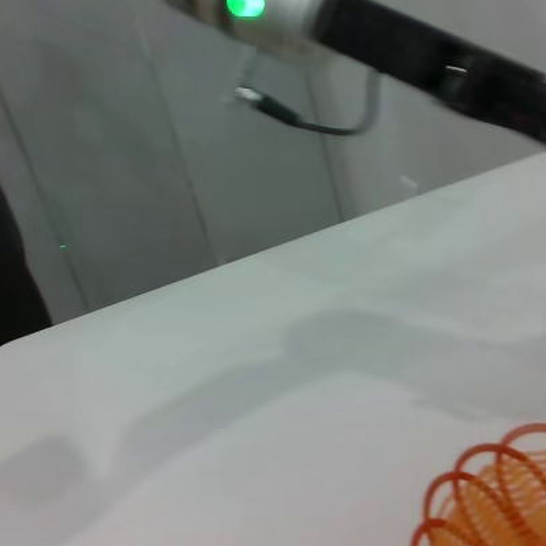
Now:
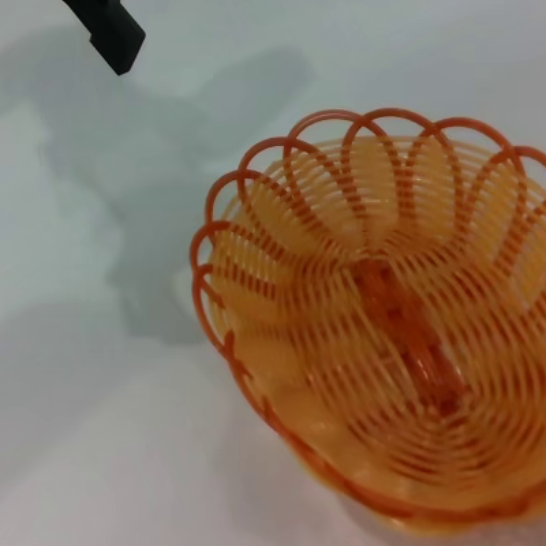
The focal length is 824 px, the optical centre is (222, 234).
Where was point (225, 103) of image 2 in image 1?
[428, 395]
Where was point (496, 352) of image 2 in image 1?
out of view
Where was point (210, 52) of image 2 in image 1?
[413, 345]
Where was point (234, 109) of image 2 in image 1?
[436, 402]
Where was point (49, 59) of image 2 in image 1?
[265, 337]
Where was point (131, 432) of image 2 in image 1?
out of view
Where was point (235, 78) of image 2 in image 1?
[437, 372]
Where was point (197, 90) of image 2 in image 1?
[400, 380]
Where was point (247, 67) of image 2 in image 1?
[448, 363]
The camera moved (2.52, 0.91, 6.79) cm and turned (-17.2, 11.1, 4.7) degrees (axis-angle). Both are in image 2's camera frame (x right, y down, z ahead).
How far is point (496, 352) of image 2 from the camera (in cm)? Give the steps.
Same point in image 1: out of view, so can't triangulate
Estimated depth: about 29.6 cm
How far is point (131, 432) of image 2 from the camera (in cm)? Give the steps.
Same point in image 1: out of view, so can't triangulate
Estimated depth: about 33.0 cm
